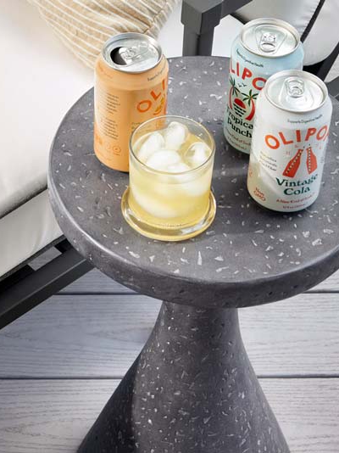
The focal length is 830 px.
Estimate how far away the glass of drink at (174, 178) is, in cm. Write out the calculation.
Opposite edges: (168, 115), (168, 241)
Real span: about 11.8 cm
Span in pixels = 241 - 115 = 126 px
Depth = focal length * real span / span in pixels = 830 * 11.8 / 126 = 77.7 cm
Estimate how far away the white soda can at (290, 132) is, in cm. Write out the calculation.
Opposite edges: (300, 70), (282, 212)
Real span: about 12.9 cm
Span in pixels = sqrt((300 - 282)^2 + (212 - 70)^2) = 143 px
Depth = focal length * real span / span in pixels = 830 * 12.9 / 143 = 74.9 cm
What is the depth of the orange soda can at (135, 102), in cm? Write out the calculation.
Opposite edges: (132, 32), (127, 172)
Real span: about 13.2 cm
Span in pixels = sqrt((132 - 127)^2 + (172 - 32)^2) = 140 px
Depth = focal length * real span / span in pixels = 830 * 13.2 / 140 = 78.3 cm
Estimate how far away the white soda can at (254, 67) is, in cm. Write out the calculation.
Opposite edges: (292, 25), (223, 134)
Real span: about 12.5 cm
Span in pixels = sqrt((292 - 223)^2 + (134 - 25)^2) = 129 px
Depth = focal length * real span / span in pixels = 830 * 12.5 / 129 = 80.4 cm
